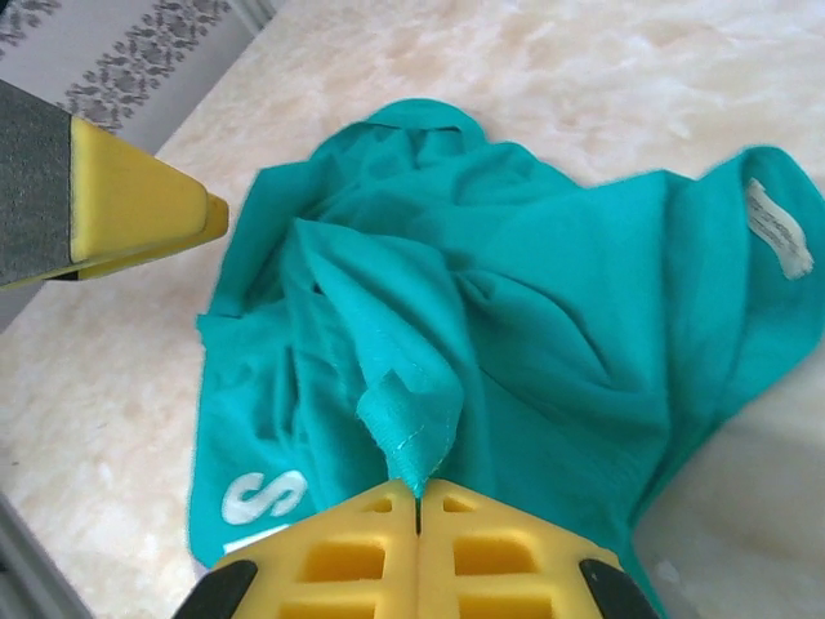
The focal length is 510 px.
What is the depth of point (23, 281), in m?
0.122
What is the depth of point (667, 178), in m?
0.200
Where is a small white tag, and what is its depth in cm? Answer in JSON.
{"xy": [771, 222], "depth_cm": 19.3}
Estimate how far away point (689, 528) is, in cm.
17.3
